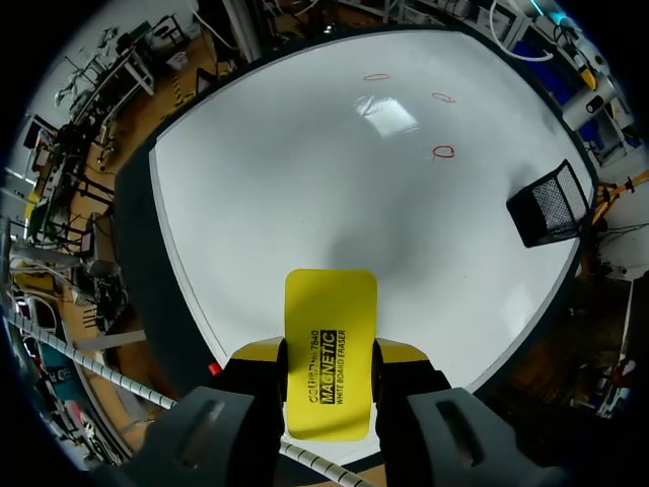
### Which is the more distant of the spot at pixel (300, 180) and the spot at pixel (285, 360)?
The spot at pixel (300, 180)

### does the camera sit more than 200 mm from the yellow eraser at (330, 305)
Yes or no?
No

### Compute the depth of the spot at pixel (312, 411) in camera coordinates. No need to be exact.
Around 87 mm

### Depth estimate for the spot at pixel (273, 155), please. No need to be exact.
Around 231 mm

### What's the camera depth reading for the spot at pixel (369, 294)? No need to be exact.
Around 105 mm

### camera to the spot at pixel (472, 361) distance pls
No need to be exact.
Around 182 mm

